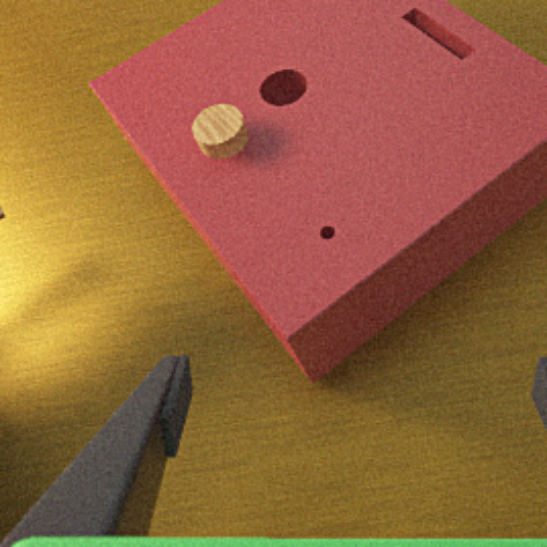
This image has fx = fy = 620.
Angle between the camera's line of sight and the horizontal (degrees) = 60
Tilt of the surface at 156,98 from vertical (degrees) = 90
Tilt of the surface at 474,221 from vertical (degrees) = 0
